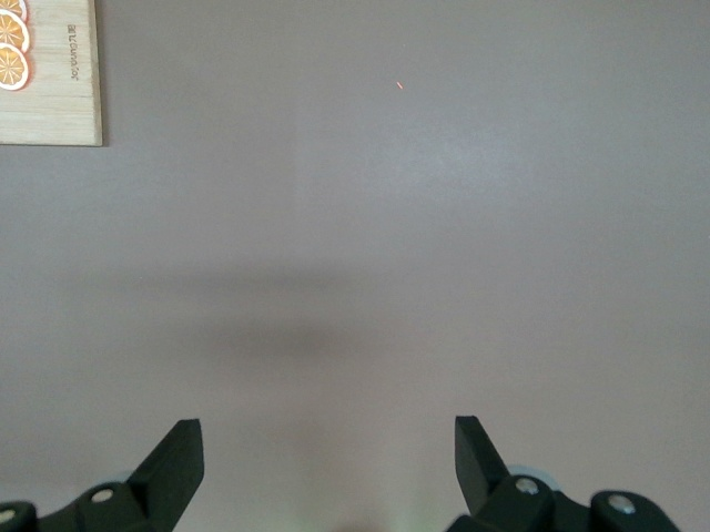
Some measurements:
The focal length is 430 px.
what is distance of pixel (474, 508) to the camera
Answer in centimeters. 9.0 cm
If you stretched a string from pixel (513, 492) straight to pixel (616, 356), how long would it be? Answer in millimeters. 623 mm
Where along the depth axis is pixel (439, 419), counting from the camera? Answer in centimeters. 64.6 cm
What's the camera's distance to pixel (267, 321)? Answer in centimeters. 63.2 cm
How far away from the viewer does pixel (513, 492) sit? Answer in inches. 4.1 in
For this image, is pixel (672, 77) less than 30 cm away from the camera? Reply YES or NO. NO
